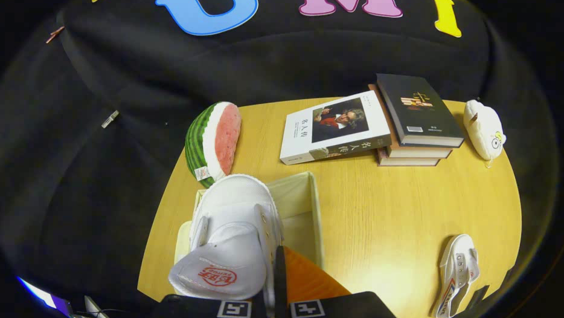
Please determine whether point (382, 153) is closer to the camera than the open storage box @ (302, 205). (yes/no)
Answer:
no
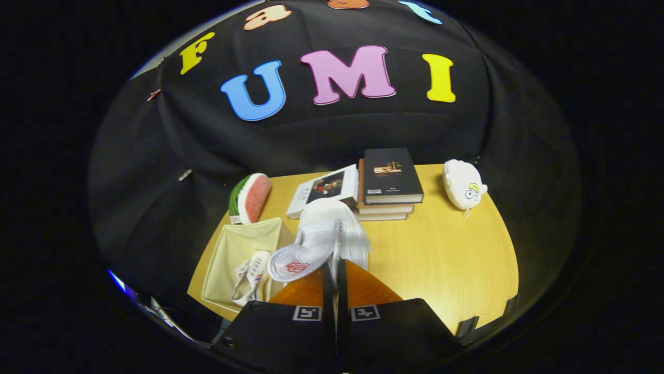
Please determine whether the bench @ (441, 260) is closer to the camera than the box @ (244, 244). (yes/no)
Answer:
yes
